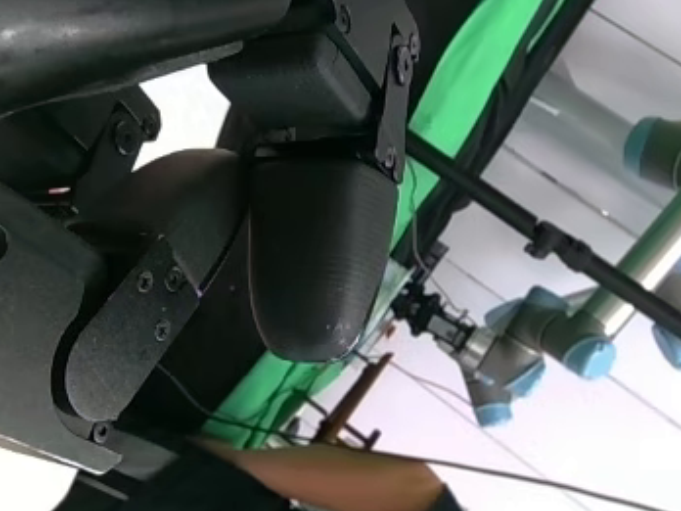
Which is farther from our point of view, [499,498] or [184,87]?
[499,498]

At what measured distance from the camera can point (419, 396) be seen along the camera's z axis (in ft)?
7.174

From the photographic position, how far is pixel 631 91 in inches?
72.71

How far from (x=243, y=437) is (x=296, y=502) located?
0.457 ft

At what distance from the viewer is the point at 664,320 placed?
0.793 meters

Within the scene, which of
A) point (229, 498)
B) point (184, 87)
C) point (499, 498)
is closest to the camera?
point (184, 87)

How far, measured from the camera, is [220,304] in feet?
3.197

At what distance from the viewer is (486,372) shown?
1.353 m

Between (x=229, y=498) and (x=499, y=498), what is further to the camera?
(x=499, y=498)

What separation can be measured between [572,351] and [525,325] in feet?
0.317

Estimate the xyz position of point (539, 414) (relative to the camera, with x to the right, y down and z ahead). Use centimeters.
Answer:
(52.3, 41.9, 209.8)

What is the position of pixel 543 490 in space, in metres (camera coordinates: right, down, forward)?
(0.552, 0.642, 2.175)

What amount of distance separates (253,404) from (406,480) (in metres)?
0.225

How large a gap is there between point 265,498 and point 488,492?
140.5 centimetres

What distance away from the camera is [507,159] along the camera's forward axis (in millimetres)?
1992

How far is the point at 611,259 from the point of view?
1986mm

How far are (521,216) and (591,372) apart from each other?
21.15 inches

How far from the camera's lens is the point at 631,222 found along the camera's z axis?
6.339ft

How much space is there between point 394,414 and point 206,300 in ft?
4.427

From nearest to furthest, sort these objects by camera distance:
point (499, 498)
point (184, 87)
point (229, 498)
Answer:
point (184, 87)
point (229, 498)
point (499, 498)

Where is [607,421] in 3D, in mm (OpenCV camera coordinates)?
(687, 428, 2050)

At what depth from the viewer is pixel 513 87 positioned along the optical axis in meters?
1.165
